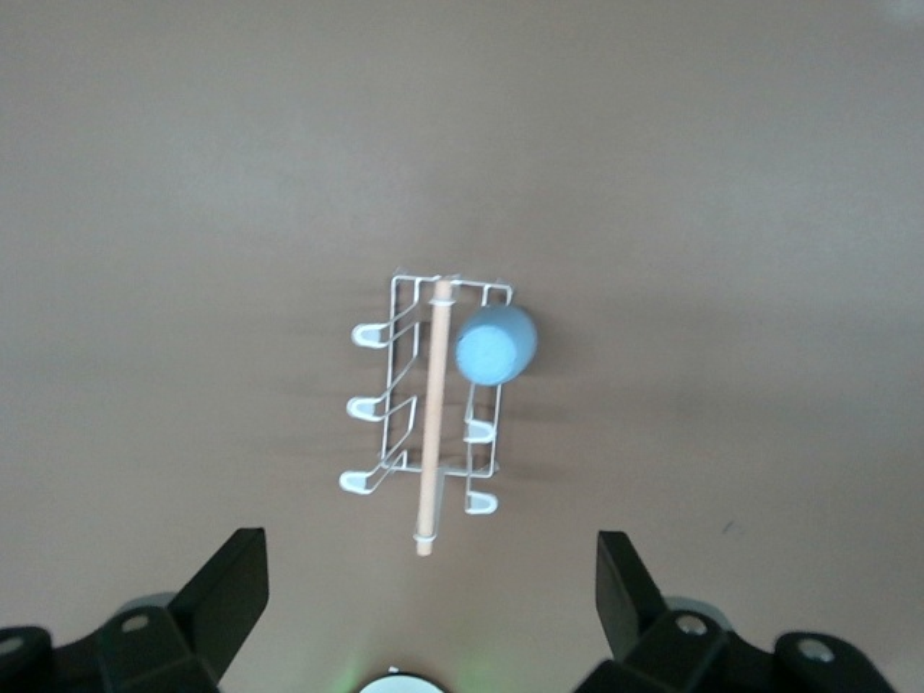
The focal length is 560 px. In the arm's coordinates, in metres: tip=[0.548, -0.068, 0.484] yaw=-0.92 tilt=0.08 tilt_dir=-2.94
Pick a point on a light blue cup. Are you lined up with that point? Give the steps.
Light blue cup: pixel (495, 345)
Where the gripper would land: (468, 362)
Gap right in the picture ≈ 0.024 m
Gap up in the picture ≈ 0.016 m
Picture right, in the arm's axes = (cos(yaw), sin(yaw)) = (cos(-0.92), sin(-0.92)) = (0.606, -0.796)
Picture up, in the arm's axes = (-sin(yaw), cos(yaw)) = (0.796, 0.606)
Move = gap right × picture right + gap up × picture up = 0.024 × (0.606, -0.796) + 0.016 × (0.796, 0.606) = (0.027, -0.009) m
Target = tip + move = (0.548, -0.068) + (0.027, -0.009) = (0.575, -0.077) m
Distance to move = √(0.027² + (-0.009)²) = 0.028 m
Lined up (within 0.02 m)? 0.028 ≥ 0.02, so no
